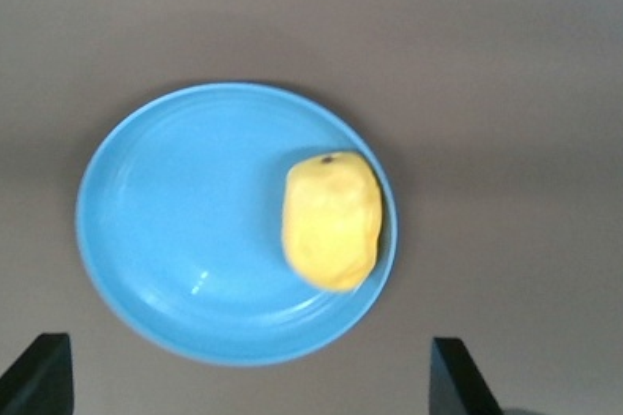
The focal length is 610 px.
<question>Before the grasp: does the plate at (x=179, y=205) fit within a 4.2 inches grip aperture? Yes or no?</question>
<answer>no</answer>
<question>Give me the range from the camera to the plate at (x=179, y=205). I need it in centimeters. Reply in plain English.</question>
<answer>Seen from the camera, the plate at (x=179, y=205) lies at a depth of 39.8 centimeters.</answer>
